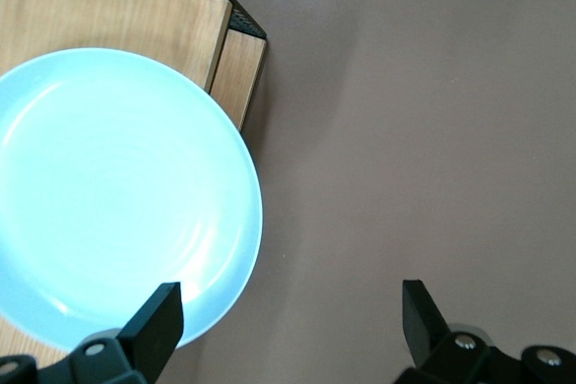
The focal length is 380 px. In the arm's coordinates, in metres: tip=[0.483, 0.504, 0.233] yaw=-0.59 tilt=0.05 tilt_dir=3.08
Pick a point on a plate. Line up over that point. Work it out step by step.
Plate: at (130, 189)
Where the gripper would land: (314, 175)
Offset right in the image ≈ -0.105 m
Offset up in the image ≈ 0.027 m, after correcting for the viewing angle (in raw pixels, the point is below the landing spot)
Image right, in the arm's axes = (cos(yaw), sin(yaw)) = (cos(-0.59), sin(-0.59)) = (0.831, -0.556)
Image up, in the arm's axes = (-sin(yaw), cos(yaw)) = (0.556, 0.831)
Move = offset right * image right + offset up * image up = -0.105 * (0.831, -0.556) + 0.027 * (0.556, 0.831) = (-0.072, 0.081) m
New position = tip + move = (0.483, 0.504) + (-0.072, 0.081) = (0.411, 0.585) m
Distance to move = sqrt((-0.072)^2 + 0.081^2) = 0.108 m
Already lined up (within 0.02 m)? 0.108 >= 0.02, so no
